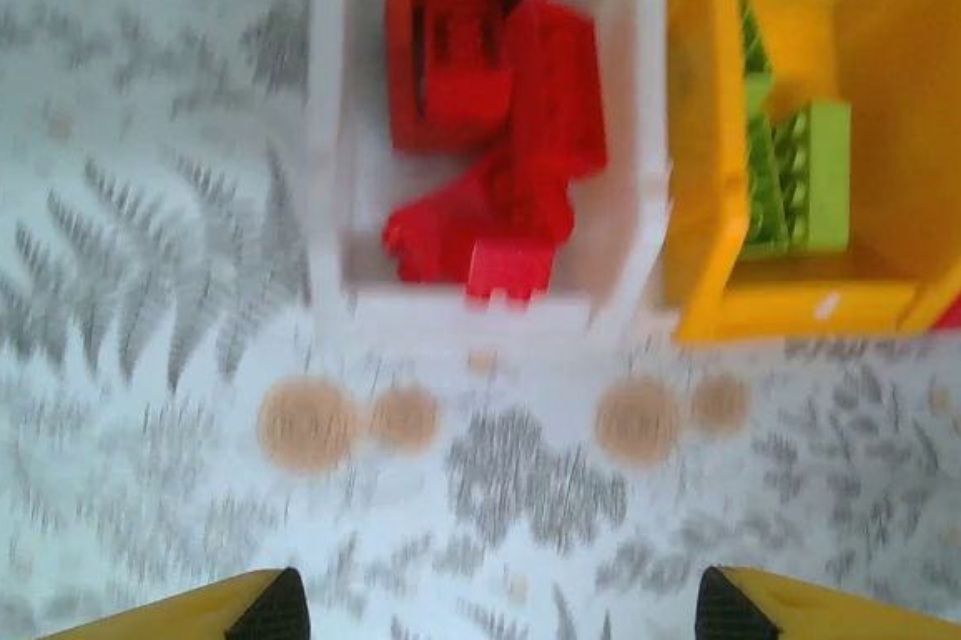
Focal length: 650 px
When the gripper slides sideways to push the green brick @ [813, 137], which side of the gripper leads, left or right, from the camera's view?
right
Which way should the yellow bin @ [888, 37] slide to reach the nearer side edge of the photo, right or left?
right
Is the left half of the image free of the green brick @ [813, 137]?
yes
